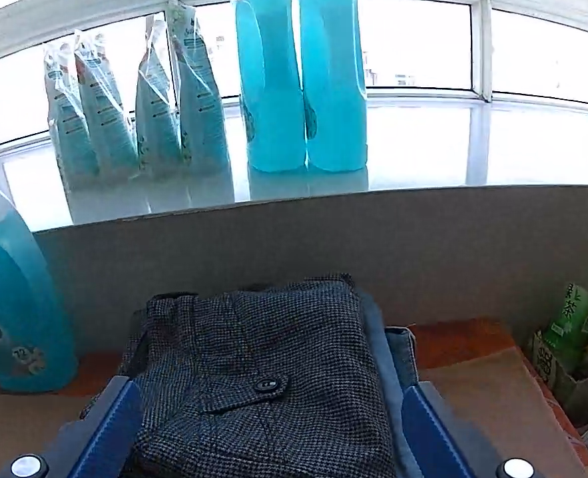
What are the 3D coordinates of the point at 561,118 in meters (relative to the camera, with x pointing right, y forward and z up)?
(0.774, 0.968, 0.367)

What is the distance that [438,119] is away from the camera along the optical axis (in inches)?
32.82

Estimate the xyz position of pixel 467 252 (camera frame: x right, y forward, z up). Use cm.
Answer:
(22.0, 48.6, -1.3)

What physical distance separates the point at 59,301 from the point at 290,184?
1.018 ft

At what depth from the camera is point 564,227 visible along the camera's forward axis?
48.2cm

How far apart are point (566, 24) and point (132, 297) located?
152.1 cm

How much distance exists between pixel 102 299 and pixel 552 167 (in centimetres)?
65.8

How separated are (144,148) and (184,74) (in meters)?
0.122

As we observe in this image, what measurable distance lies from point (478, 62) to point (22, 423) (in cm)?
144.0

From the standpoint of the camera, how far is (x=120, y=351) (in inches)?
19.71

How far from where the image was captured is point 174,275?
45.7 cm

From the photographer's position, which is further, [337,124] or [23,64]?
[23,64]

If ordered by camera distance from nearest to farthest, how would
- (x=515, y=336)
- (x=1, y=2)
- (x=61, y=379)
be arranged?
1. (x=61, y=379)
2. (x=515, y=336)
3. (x=1, y=2)

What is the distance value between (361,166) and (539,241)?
10.42 inches

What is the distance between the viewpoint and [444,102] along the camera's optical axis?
109.9 centimetres

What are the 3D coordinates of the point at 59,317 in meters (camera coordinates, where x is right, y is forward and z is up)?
(-0.281, 0.428, -0.089)

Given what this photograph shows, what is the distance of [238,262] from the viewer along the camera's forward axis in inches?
18.14

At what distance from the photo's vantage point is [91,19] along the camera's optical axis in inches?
36.81

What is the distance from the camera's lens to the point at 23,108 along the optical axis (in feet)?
3.405

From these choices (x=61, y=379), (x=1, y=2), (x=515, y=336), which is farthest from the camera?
(x=1, y=2)

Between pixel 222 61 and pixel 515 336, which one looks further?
pixel 222 61

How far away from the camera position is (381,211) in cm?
45.4
